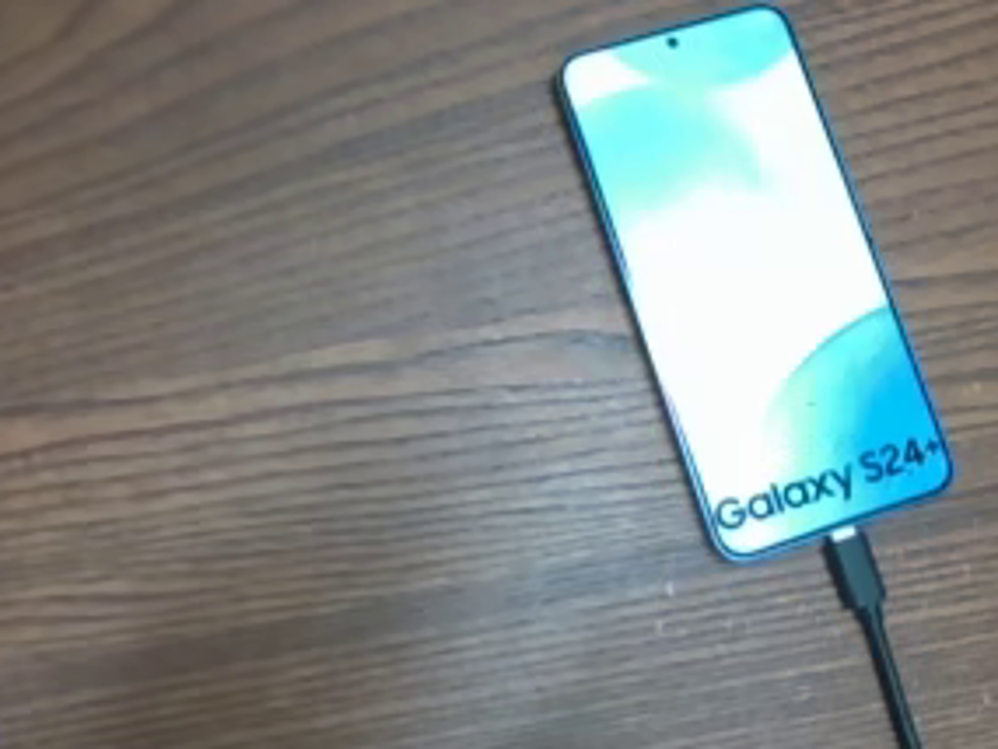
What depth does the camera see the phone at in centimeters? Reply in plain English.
Somewhere near 33.3 cm.

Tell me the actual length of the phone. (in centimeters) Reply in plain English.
My estimate is 15.6 cm.

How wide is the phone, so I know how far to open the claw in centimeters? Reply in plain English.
It measures about 7.4 cm.

